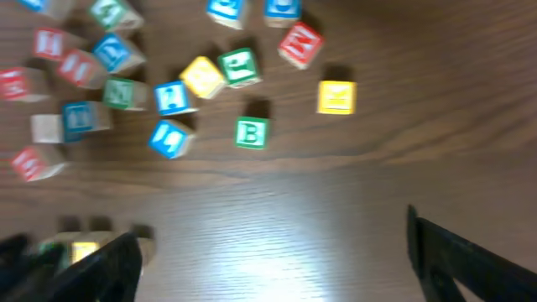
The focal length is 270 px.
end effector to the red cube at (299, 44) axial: 20.2 centimetres
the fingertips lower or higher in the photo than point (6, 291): higher
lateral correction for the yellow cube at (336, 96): right
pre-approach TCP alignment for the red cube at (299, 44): 3.1 centimetres right; 5.6 centimetres up
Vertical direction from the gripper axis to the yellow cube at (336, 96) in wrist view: up
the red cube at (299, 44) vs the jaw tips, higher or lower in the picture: higher
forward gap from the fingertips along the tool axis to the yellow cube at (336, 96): 18.4 centimetres
